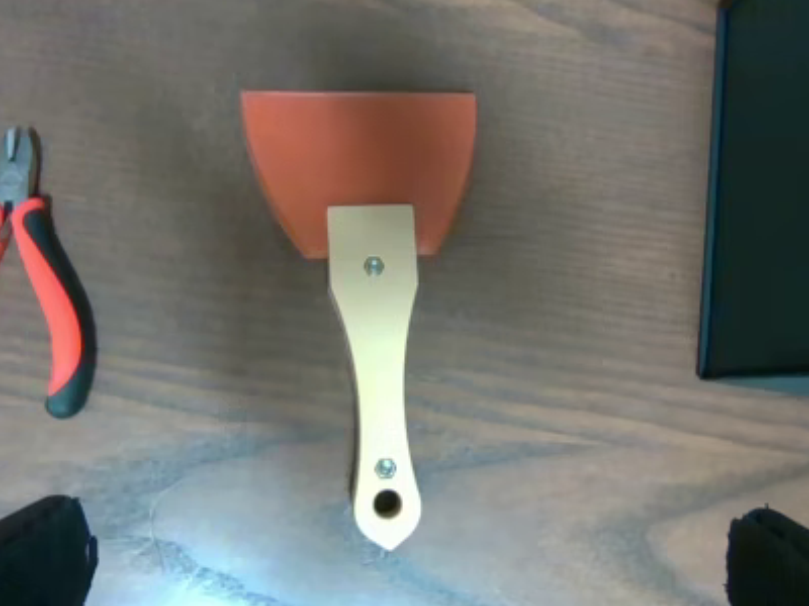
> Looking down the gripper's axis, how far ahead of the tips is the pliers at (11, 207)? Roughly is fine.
16 centimeters.
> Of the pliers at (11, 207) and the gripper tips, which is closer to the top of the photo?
The pliers at (11, 207).
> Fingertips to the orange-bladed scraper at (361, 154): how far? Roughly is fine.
19 centimeters.
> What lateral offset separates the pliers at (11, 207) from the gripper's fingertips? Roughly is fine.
15 centimeters to the left.
